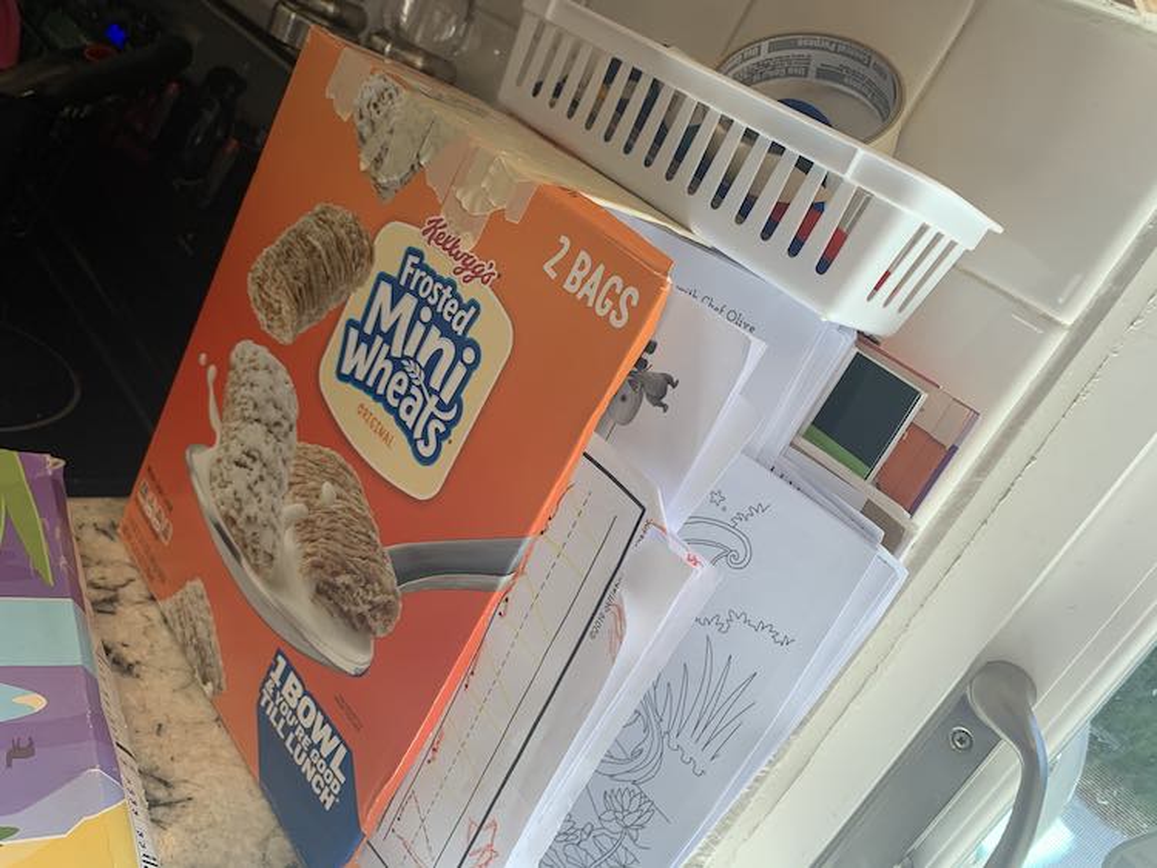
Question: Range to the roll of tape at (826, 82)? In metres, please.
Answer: 0.955 m

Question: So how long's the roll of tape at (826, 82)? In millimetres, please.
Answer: 110 mm

